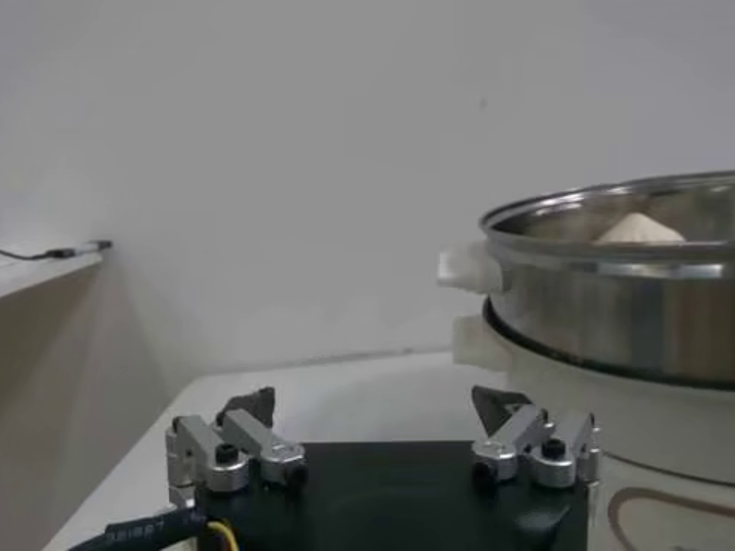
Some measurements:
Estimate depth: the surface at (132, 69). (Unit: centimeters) 65.1 cm
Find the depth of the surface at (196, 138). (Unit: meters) 0.665 m
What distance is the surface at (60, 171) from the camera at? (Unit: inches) 27.2 in
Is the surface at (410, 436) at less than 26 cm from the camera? no
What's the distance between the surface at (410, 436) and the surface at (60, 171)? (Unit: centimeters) 60.9 cm
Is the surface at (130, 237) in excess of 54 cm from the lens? yes
